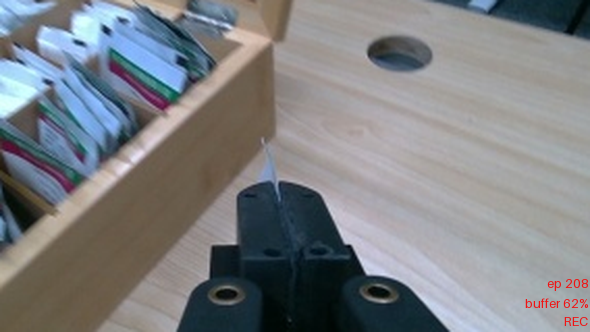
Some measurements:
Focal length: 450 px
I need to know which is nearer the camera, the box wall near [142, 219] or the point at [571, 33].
the box wall near [142, 219]
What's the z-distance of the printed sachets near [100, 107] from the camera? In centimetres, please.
19.9cm
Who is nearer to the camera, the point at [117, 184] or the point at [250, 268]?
the point at [250, 268]
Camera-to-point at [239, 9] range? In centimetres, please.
26.2cm
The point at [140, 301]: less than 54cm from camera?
yep
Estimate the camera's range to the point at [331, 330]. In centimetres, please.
8.0cm
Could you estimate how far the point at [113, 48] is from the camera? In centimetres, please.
23.8cm
